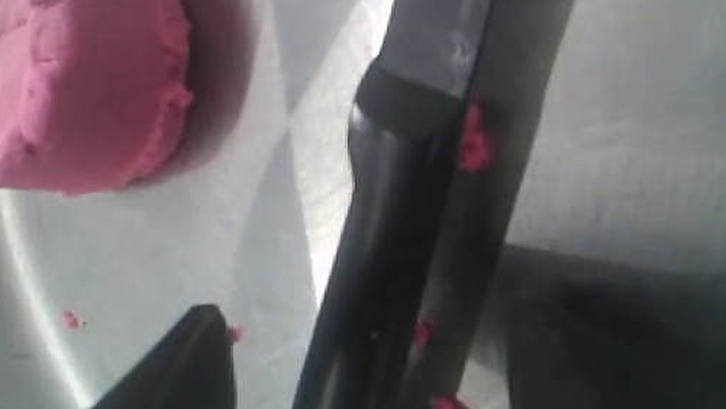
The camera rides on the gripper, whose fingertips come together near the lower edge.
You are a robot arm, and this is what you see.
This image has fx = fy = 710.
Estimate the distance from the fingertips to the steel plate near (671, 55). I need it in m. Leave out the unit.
0.073
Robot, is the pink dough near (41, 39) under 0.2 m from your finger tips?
yes
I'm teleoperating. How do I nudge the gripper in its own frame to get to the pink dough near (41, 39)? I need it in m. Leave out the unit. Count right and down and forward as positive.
-0.059, -0.054, 0.037
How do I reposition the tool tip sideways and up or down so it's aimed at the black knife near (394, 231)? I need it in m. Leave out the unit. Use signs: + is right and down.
0.005, -0.031
